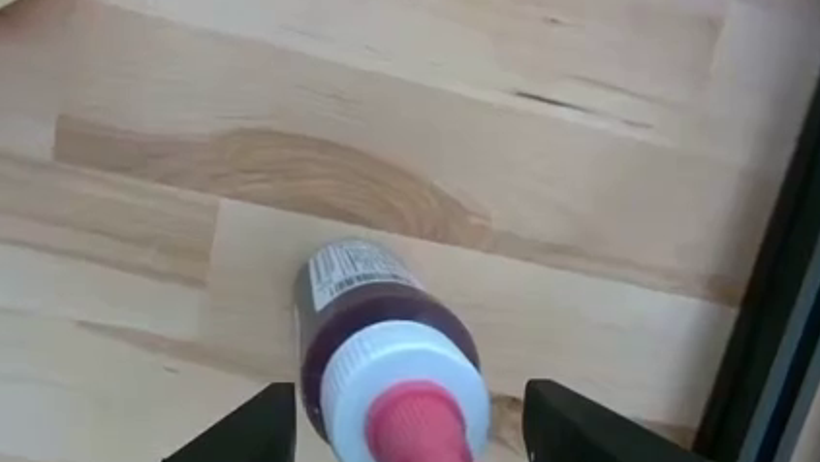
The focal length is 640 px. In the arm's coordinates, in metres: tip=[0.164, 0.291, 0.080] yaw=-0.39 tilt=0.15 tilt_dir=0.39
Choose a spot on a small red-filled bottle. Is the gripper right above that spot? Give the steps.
Small red-filled bottle: at (392, 383)
Spot straight below the gripper: (427, 418)
Offset right in the picture ≈ -0.007 m
Offset up in the picture ≈ 0.008 m
Picture right, in the arm's axes = (cos(yaw), sin(yaw)) = (cos(-0.39), sin(-0.39)) = (0.925, -0.380)
Picture up, in the arm's axes = (-sin(yaw), cos(yaw)) = (0.380, 0.925)
Move = offset right × picture right + offset up × picture up = -0.007 × (0.925, -0.380) + 0.008 × (0.380, 0.925) = (-0.003, 0.010) m
New position = tip + move = (0.164, 0.291) + (-0.003, 0.010) = (0.161, 0.301) m
Distance to move = √((-0.003)² + 0.010²) = 0.010 m
Lined up (within 0.02 m)? 0.010 < 0.02, so yes
